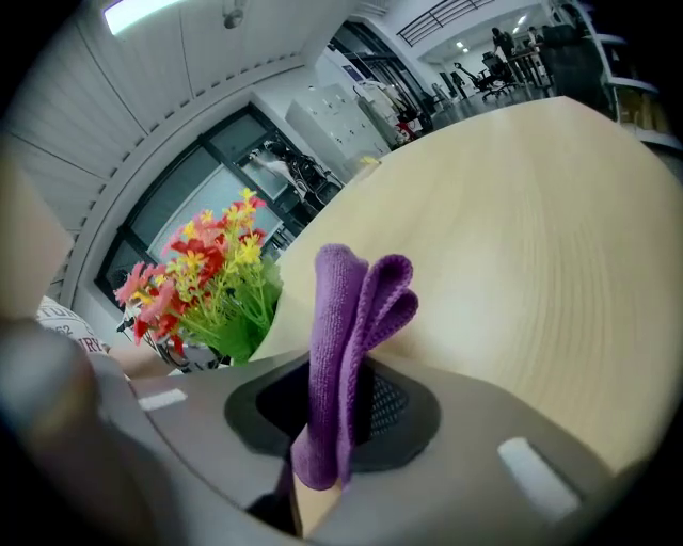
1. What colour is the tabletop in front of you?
Light wood, pale tan
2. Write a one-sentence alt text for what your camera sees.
Fisheye view of a gripper with a folded purple cloth at a light wooden table, with red and yellow flowers to the left and an office-like room behind.
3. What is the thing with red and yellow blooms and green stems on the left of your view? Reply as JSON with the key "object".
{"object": "bunch of flowers"}
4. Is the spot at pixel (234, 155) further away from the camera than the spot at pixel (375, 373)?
yep
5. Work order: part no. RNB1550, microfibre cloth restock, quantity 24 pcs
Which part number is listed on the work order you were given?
RNB1550
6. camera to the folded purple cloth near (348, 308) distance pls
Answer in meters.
around 0.08 metres
